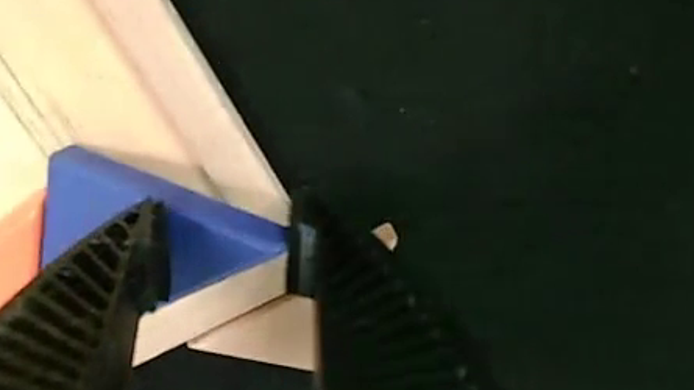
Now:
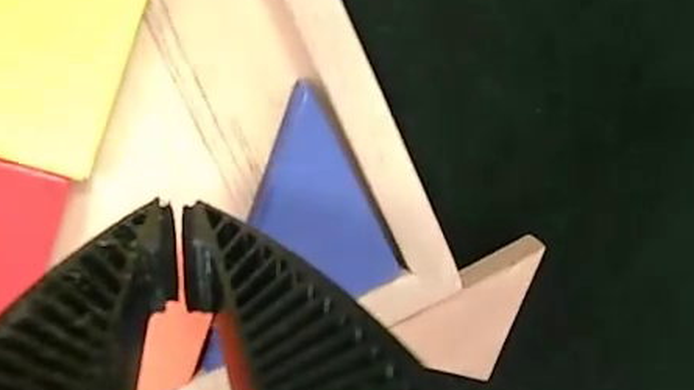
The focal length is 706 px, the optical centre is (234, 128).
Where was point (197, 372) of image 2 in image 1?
hidden
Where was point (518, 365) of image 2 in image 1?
hidden
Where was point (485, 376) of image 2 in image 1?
hidden
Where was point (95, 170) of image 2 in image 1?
out of view
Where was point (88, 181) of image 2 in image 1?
out of view
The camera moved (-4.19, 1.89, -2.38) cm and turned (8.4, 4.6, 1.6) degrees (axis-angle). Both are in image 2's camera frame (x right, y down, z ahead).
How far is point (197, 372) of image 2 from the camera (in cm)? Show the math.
Match in image 1: hidden, so can't triangulate
Depth ≈ 16.0 cm
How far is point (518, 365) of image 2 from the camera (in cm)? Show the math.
Match in image 1: hidden, so can't triangulate
Depth ≈ 17.9 cm
